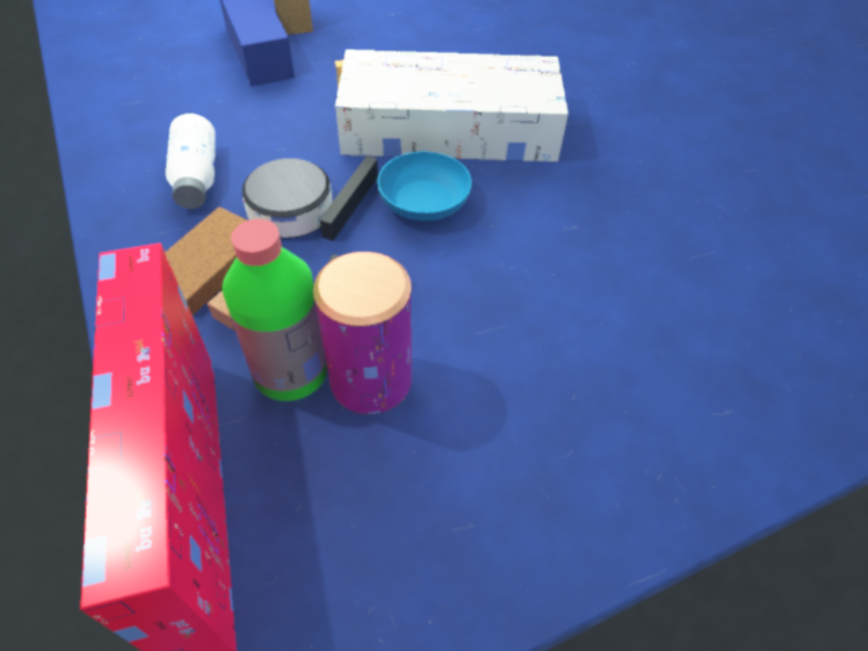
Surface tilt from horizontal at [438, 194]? 0°
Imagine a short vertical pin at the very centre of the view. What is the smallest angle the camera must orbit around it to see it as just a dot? 38°
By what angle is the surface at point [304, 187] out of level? 0°
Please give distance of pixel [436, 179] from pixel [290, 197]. 16 cm
